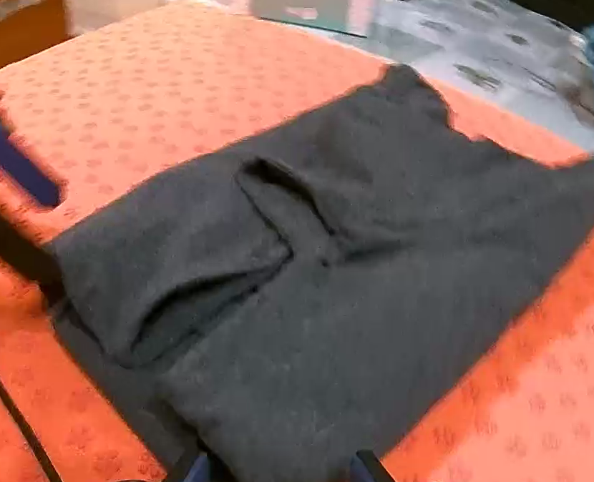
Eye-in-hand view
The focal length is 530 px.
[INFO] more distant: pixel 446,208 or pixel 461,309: pixel 446,208
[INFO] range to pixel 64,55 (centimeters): 48.2
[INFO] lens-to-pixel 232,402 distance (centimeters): 17.3
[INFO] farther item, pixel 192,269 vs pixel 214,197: pixel 214,197
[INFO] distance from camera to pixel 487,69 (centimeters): 54.9
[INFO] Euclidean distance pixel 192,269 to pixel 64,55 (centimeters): 38.4
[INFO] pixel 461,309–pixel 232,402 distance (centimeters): 10.5
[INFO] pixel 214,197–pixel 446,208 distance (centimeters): 11.6
